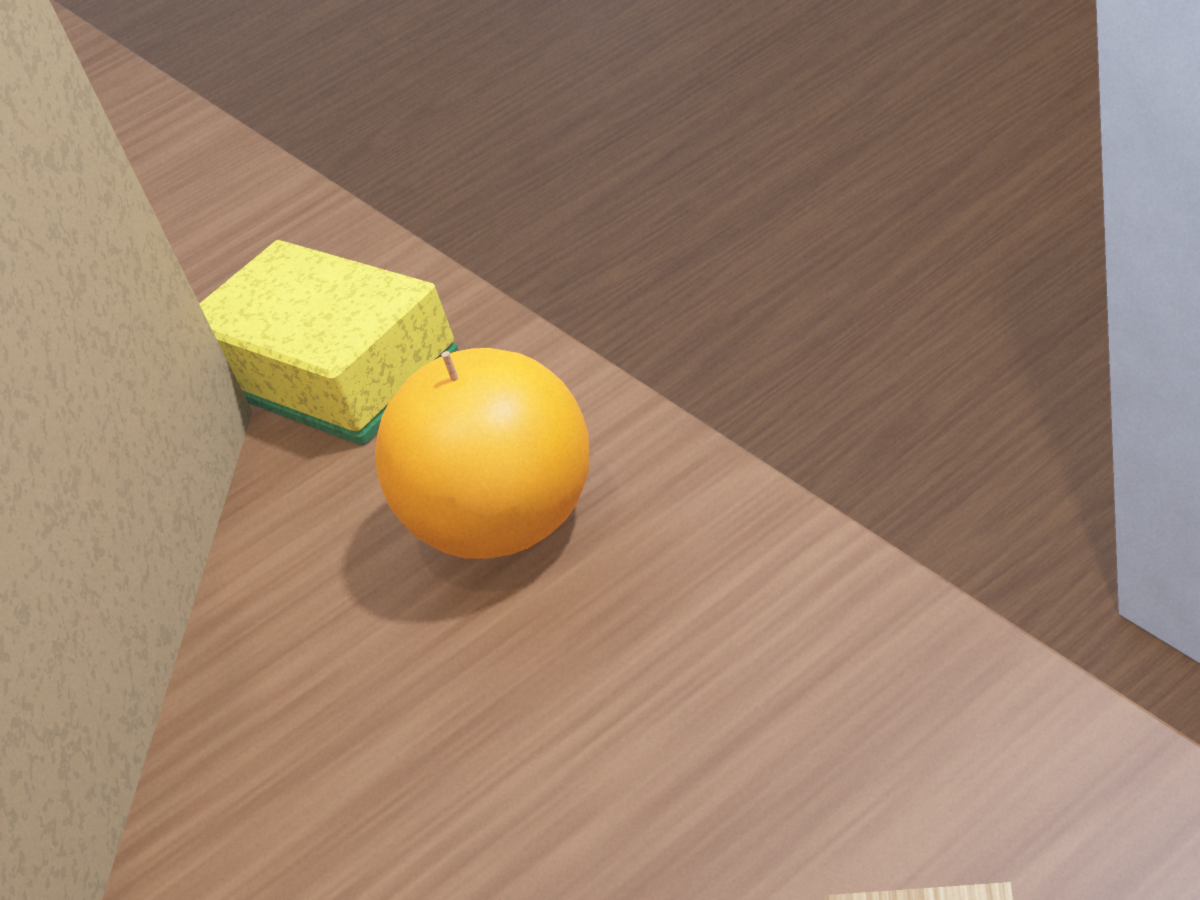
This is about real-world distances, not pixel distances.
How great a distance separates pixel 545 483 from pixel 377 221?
0.832 ft

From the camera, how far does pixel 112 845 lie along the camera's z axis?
1.590ft

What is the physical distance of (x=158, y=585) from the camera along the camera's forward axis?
0.538m

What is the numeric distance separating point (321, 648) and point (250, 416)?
13.7 centimetres

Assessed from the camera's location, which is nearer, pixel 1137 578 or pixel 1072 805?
pixel 1072 805

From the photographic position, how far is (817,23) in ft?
8.032

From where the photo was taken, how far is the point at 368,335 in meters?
0.593

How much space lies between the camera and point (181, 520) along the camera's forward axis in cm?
56.1

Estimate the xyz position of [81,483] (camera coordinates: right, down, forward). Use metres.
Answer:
(-0.158, 0.010, 0.498)

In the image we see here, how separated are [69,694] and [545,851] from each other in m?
0.146

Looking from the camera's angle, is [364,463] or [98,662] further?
[364,463]

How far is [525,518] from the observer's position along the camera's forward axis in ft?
1.671

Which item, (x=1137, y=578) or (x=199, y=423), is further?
(x=1137, y=578)

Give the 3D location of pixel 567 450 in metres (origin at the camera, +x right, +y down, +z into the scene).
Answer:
(-0.010, 0.000, 0.513)

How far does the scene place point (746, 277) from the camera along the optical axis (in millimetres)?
2017

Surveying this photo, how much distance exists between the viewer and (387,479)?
1.693 feet

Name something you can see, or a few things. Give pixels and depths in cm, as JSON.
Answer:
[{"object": "sponge", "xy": [325, 336], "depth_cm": 59.9}]

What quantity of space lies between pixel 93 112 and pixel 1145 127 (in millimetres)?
805
